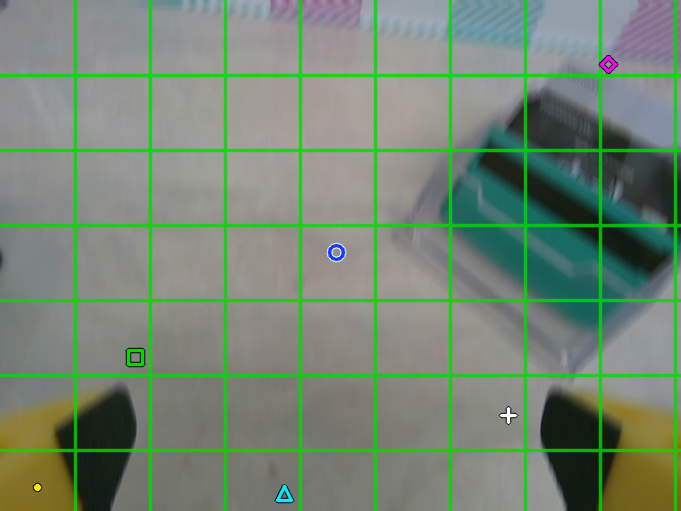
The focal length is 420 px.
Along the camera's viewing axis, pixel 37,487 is 0.06 m out.
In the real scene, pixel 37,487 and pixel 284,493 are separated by 0.10 m, point to point.
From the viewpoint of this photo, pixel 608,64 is 0.38 m away.
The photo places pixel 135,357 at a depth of 0.17 m.
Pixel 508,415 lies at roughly 0.17 m from the camera.
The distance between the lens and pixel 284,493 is 0.15 m.
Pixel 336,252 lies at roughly 0.21 m from the camera.
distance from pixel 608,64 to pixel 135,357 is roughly 0.45 m
